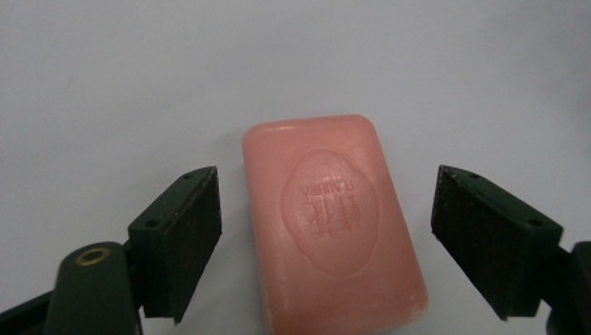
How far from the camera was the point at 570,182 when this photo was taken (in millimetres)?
148

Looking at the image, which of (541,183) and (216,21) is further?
(216,21)

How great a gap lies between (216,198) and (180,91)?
0.262ft

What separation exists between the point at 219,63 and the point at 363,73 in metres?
0.08

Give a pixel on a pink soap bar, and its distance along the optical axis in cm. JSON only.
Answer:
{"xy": [333, 224], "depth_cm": 10.2}

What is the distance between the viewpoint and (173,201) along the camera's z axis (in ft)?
0.25

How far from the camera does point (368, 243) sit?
100 millimetres

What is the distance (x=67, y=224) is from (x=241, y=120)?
0.274ft

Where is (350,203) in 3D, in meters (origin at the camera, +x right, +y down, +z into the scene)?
(0.019, 0.012, 0.105)

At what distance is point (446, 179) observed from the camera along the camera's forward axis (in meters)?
0.09

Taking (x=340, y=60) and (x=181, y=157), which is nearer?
(x=181, y=157)

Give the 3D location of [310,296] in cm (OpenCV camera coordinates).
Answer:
(0.4, 4.0, 9.3)

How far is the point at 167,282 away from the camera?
0.218 feet

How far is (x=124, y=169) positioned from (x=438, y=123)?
0.497 ft

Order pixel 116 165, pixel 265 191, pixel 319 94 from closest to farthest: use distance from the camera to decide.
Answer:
pixel 265 191 → pixel 116 165 → pixel 319 94

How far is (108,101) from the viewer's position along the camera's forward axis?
0.471ft

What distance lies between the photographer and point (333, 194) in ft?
0.35

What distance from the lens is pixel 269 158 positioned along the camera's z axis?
0.361ft
